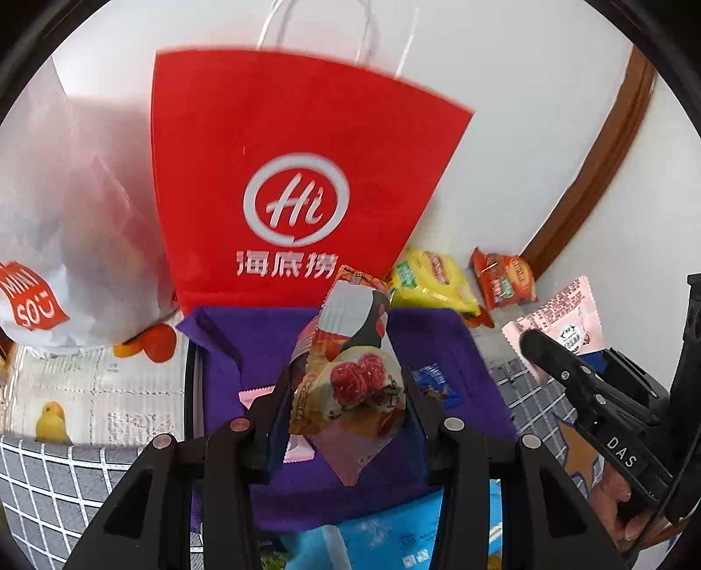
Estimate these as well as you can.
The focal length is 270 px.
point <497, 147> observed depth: 0.308 meters
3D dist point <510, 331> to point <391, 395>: 0.105 meters
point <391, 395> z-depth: 0.091 meters
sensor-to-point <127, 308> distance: 0.202 meters
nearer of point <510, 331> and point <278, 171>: point <510, 331>
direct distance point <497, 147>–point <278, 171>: 0.339 meters
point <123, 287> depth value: 0.187 meters
